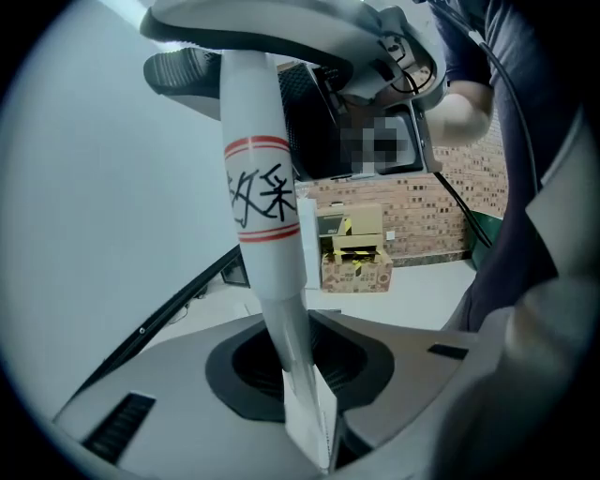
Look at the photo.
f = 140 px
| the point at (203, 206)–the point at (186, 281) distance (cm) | 10.8 |
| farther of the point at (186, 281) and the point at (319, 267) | point at (319, 267) |
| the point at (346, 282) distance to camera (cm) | 116.9 |
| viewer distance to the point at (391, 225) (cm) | 130.2 |
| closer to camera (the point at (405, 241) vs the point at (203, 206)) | point at (203, 206) |
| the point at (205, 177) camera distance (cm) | 19.1 |
